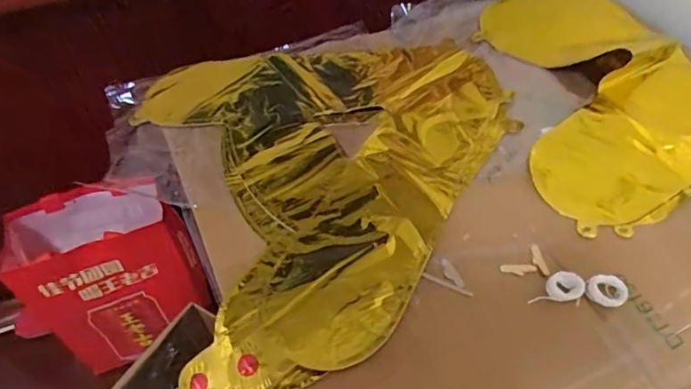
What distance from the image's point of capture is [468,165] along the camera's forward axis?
47.8cm

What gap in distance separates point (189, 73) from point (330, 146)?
0.21 metres

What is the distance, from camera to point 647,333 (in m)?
0.37

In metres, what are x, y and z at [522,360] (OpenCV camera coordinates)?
(0.123, 0.116, 0.359)

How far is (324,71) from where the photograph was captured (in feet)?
1.86

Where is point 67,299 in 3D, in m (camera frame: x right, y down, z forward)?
(-0.509, 0.193, 0.954)

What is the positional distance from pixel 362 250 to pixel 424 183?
0.09m

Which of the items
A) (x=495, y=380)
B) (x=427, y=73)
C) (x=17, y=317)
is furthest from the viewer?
(x=17, y=317)

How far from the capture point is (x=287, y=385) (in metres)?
0.35

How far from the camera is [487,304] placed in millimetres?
388

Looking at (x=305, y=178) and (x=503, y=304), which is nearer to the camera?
(x=503, y=304)

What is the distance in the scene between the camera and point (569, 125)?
50.8 cm

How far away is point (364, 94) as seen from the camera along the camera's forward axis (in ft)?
1.77

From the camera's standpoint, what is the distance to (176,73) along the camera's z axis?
58.7cm

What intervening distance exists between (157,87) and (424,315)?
401 mm

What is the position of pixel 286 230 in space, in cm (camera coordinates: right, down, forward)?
(-5.0, 3.1, 44.4)

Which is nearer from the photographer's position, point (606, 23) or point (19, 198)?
point (606, 23)

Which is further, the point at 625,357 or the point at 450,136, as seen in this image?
the point at 450,136

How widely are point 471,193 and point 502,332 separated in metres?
0.13

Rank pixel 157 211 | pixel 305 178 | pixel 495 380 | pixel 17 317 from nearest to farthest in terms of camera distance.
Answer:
pixel 495 380, pixel 305 178, pixel 157 211, pixel 17 317

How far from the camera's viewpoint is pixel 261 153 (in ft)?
1.63

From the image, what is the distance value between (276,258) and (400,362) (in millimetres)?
132

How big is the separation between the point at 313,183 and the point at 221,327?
0.15 m
